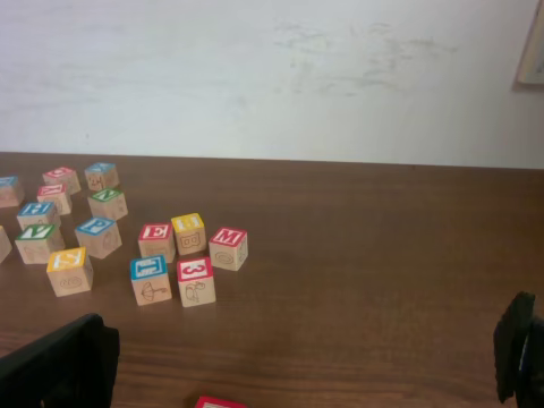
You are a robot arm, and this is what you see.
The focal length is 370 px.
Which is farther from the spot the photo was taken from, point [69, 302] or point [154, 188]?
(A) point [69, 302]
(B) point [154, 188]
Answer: (B)
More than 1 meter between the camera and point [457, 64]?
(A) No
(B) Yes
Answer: (A)
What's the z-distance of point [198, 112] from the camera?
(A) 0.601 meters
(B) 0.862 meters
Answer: (A)
